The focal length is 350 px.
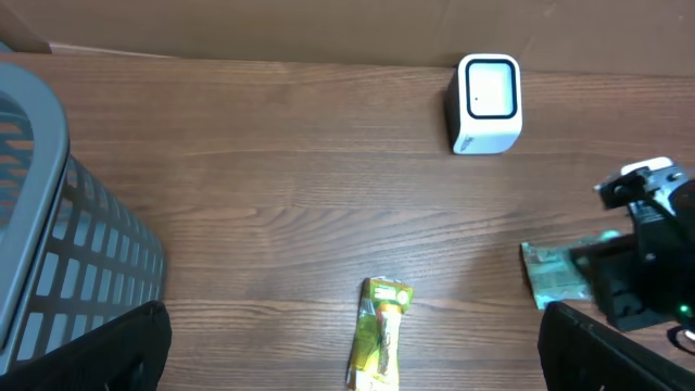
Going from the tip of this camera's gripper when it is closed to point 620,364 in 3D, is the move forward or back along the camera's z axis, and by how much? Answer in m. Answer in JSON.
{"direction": "back", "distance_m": 0.034}

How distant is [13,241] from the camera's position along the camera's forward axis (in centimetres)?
17.9

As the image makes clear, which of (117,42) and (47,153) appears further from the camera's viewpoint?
(117,42)

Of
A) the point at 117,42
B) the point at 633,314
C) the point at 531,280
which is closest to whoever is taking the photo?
the point at 633,314

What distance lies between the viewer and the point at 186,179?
0.496 metres

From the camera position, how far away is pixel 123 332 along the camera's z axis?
7.6cm

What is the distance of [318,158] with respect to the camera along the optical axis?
0.519m

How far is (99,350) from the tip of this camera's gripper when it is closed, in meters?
0.055

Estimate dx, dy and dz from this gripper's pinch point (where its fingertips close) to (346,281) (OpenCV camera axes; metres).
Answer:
(-0.003, 0.077, 0.364)

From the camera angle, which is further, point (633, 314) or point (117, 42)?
point (117, 42)

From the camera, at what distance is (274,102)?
21.60 inches

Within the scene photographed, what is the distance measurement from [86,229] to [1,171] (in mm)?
141

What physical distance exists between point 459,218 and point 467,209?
0.064 ft

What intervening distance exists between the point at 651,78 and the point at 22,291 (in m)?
0.853

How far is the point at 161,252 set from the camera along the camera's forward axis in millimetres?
428

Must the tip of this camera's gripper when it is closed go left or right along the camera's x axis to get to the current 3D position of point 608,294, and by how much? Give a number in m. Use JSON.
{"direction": "right", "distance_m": 0.220}

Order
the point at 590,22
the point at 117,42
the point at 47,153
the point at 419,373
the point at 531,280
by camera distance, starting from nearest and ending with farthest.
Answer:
1. the point at 47,153
2. the point at 419,373
3. the point at 531,280
4. the point at 590,22
5. the point at 117,42

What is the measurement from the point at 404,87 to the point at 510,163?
20.5 centimetres

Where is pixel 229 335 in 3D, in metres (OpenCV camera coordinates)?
(-0.147, 0.169, 0.429)

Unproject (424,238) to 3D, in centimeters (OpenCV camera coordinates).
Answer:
(10.2, 5.7, 48.6)

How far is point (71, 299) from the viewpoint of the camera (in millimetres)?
246

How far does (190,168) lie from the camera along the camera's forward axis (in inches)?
19.76

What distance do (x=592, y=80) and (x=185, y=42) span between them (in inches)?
26.99

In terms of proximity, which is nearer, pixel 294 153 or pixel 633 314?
pixel 633 314

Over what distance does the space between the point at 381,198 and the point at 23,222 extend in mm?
386

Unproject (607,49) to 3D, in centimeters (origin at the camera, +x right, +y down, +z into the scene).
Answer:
(41.1, -23.6, 55.6)

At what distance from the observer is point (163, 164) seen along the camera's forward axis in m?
0.502
